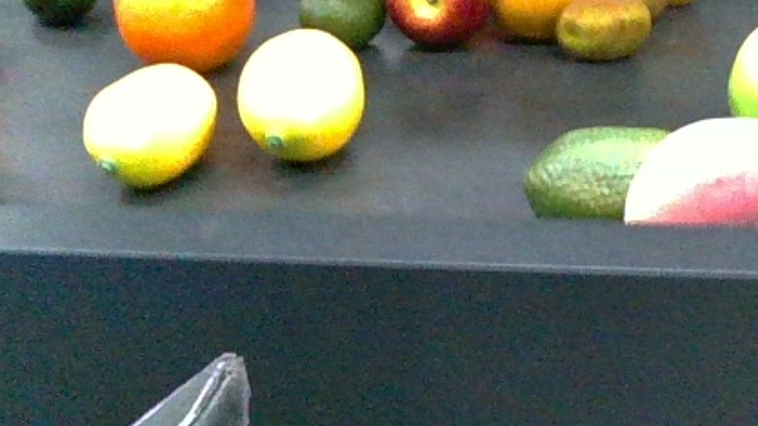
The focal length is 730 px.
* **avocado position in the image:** (x=595, y=172)
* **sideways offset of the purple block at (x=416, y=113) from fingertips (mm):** Purple block not found.
